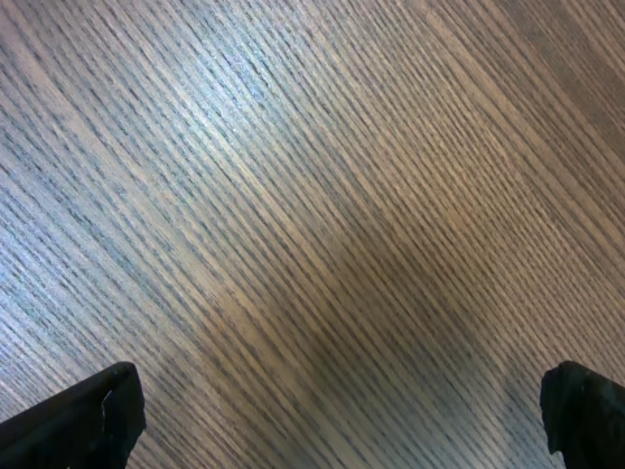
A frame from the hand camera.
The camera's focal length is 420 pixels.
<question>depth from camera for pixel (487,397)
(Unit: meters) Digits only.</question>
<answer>0.124</answer>
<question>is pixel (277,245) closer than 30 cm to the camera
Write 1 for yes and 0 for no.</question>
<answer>1</answer>
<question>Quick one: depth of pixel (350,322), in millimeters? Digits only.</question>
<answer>122</answer>
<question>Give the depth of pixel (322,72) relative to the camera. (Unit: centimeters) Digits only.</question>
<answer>11.8</answer>
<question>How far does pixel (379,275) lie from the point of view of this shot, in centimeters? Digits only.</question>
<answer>12.2</answer>
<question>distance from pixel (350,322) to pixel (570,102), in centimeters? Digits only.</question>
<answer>9.3</answer>
